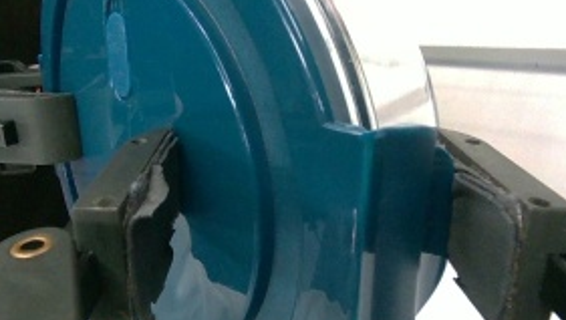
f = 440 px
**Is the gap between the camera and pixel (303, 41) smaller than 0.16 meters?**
yes

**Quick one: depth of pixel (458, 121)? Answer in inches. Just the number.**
14

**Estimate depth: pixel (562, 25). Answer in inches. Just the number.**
13

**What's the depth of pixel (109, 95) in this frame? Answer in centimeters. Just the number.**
12

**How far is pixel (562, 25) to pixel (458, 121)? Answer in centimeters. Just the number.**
11

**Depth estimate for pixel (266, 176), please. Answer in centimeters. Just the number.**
8

